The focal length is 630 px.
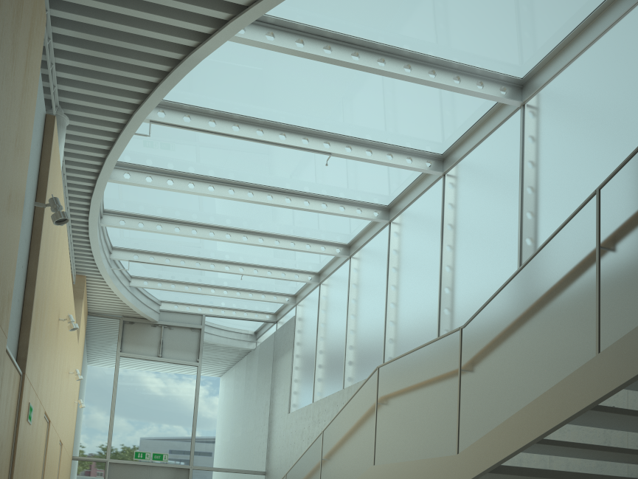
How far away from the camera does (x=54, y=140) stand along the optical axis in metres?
5.48

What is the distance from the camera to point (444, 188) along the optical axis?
30.6 feet

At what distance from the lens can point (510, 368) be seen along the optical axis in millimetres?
4214

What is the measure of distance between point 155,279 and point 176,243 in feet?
7.58

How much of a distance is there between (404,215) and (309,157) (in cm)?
190

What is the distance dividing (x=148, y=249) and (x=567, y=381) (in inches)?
404

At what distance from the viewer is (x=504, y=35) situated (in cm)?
725

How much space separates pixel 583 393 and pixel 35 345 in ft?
13.6

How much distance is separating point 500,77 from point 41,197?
5150 millimetres

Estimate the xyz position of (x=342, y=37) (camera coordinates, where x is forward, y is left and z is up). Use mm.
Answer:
(7247, -234, 1933)

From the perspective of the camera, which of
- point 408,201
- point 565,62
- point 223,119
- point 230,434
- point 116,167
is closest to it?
point 565,62

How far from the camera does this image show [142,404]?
1487 cm

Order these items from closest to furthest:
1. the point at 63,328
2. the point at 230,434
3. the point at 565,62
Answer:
the point at 565,62 < the point at 63,328 < the point at 230,434

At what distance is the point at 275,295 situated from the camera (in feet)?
50.2

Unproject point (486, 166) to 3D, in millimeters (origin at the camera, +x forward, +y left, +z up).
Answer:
(8382, -2059, 841)

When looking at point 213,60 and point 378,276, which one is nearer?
point 213,60

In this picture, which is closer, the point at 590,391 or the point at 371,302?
the point at 590,391

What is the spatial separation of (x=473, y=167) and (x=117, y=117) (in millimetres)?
4345

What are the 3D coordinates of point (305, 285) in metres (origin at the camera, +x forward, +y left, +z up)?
(14.71, 0.30, -1.04)

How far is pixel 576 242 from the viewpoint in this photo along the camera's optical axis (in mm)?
3959

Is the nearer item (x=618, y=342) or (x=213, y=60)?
(x=618, y=342)

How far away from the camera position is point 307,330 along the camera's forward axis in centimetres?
1412

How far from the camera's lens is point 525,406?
393 centimetres
